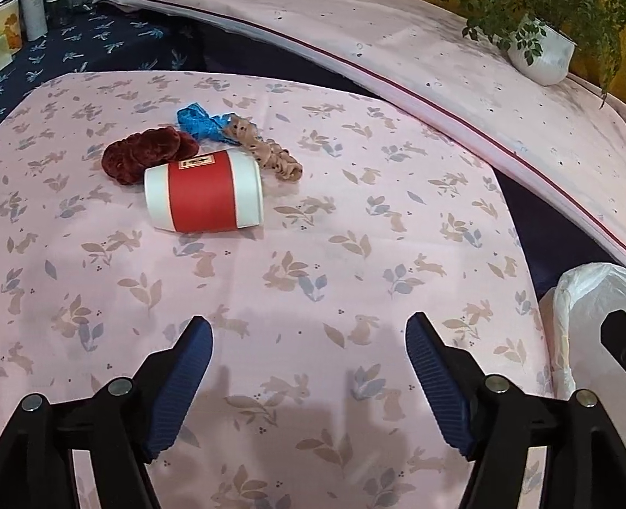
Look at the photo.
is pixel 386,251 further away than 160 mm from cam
yep
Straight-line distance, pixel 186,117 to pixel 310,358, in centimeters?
Estimated: 24.9 cm.
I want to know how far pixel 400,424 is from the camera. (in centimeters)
It's 19.7 cm away.
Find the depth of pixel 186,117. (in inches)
It's roughly 11.6 in from the lens.
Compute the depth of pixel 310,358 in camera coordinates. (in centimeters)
It's about 21.3 cm away.
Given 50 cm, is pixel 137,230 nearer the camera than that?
yep
